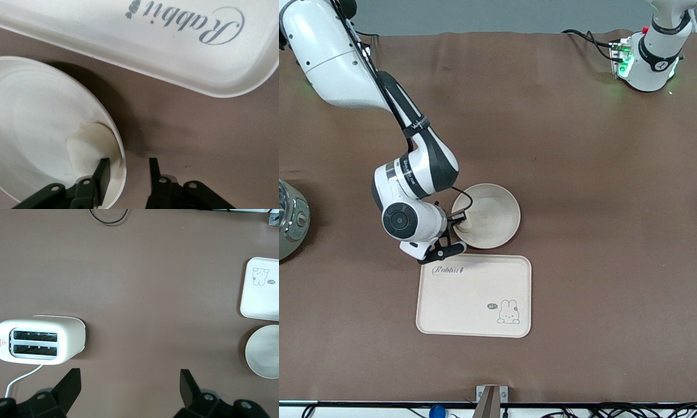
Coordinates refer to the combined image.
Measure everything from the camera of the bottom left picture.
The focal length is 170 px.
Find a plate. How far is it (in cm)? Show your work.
Pixel: (263, 350)
Edge pixels: (261, 327), (261, 376)
Apparent size = 376 − 327 = 49 px
Real size ≈ 18.3 cm
Distance = focal length × real size ÷ apparent size = 170 × 18.3 ÷ 49 = 63.5 cm
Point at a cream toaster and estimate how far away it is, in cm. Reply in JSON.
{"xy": [42, 346], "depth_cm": 49.1}
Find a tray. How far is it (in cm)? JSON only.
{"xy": [261, 287], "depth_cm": 61.4}
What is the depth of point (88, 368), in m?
0.65
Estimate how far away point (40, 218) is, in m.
0.61
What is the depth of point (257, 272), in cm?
61.1
